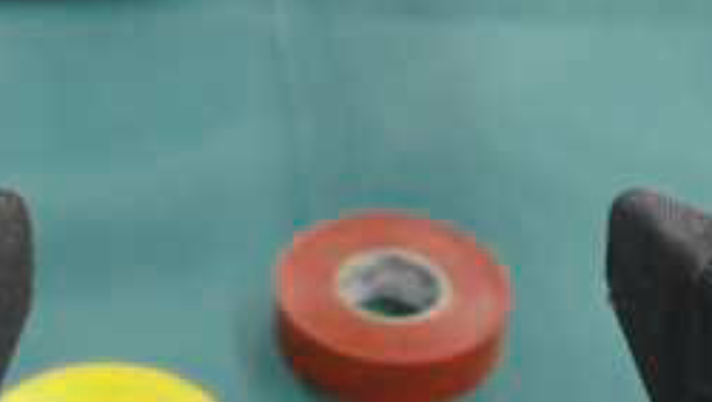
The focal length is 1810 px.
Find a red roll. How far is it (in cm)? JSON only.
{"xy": [391, 303], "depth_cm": 58.7}
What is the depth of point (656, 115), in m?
0.698
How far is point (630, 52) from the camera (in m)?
0.736
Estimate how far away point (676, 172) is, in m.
0.669
